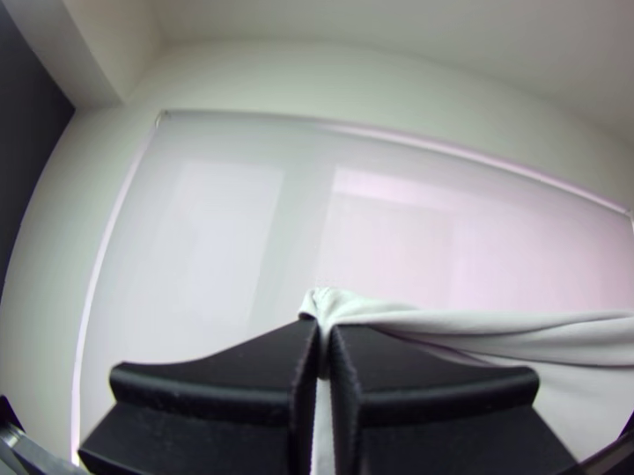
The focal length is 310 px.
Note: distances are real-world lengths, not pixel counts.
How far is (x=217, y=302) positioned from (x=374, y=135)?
59.3cm

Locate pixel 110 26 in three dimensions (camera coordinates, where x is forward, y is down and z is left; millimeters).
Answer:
(690, -753, 739)

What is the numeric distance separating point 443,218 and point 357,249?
9.12 inches

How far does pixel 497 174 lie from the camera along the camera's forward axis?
0.740 metres

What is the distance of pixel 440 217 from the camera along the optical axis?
706 mm

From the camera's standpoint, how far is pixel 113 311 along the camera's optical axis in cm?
67.2

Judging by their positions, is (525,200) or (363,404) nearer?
(363,404)

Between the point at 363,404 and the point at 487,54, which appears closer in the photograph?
the point at 363,404

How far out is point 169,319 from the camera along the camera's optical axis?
2.160 ft

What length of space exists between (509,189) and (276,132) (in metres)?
0.678

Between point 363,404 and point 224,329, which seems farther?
point 224,329

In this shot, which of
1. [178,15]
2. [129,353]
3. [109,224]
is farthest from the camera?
[178,15]

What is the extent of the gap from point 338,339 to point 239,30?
4.137 ft

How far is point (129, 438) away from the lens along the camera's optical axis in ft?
0.102

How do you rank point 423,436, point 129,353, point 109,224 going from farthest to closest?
point 109,224 → point 129,353 → point 423,436

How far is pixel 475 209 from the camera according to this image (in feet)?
2.321

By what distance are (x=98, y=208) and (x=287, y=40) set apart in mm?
894

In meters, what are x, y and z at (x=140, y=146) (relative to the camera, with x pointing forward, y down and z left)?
(0.845, -0.299, 0.578)

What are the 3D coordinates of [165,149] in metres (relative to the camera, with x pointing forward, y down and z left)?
(0.840, -0.277, 0.472)

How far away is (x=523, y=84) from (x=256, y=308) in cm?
116.0

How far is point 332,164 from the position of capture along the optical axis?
0.775 meters

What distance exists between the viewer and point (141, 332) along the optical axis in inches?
25.56

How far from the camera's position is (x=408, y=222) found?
0.706 metres
